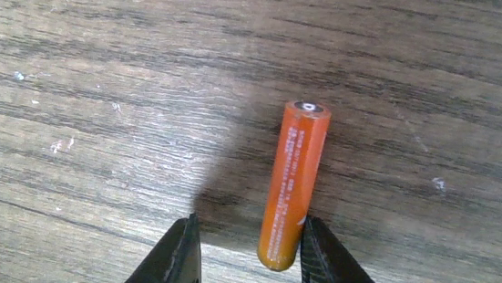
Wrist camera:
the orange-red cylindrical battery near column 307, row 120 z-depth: 7.6 cm
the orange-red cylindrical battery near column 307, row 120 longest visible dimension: 4.3 cm
